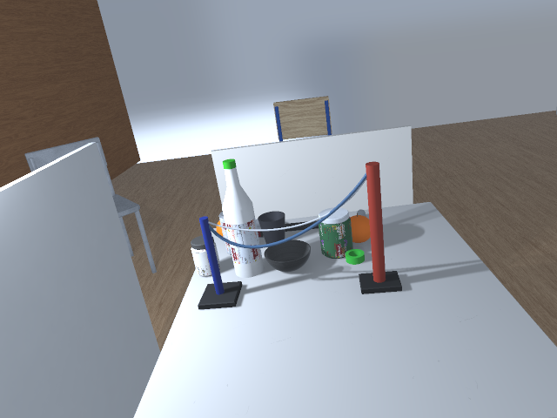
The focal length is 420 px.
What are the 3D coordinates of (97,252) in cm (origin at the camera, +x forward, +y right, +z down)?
(127.1, -52.9, 12.9)

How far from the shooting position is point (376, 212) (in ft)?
2.909

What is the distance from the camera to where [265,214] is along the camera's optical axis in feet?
4.146

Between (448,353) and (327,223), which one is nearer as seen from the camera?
(448,353)

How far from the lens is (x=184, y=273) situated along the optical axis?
269.6 centimetres

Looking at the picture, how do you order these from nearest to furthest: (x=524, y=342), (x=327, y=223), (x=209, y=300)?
(x=524, y=342) < (x=209, y=300) < (x=327, y=223)

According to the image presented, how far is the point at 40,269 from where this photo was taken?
3.302 feet

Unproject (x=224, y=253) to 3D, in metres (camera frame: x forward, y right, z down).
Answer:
(1.238, -0.157, 0.131)

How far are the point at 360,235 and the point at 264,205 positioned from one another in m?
0.615

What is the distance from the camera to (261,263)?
43.39 inches

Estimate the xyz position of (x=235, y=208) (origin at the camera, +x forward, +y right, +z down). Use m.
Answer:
(1.022, -0.103, -0.001)

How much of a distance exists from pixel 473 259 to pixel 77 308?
3.337 feet

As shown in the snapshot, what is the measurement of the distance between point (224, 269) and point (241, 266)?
9.0 centimetres

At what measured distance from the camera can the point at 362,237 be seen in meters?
1.140

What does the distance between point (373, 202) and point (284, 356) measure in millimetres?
358

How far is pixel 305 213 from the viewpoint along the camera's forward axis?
1.686m

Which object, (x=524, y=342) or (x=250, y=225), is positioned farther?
(x=250, y=225)

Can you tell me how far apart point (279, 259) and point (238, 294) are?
0.584 feet

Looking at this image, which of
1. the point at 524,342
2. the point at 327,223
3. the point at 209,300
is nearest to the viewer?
the point at 524,342

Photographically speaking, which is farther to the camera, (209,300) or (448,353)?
(209,300)

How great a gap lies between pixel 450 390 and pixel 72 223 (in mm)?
995

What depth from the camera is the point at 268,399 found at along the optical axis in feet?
2.320

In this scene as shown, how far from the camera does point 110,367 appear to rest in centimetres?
126.3
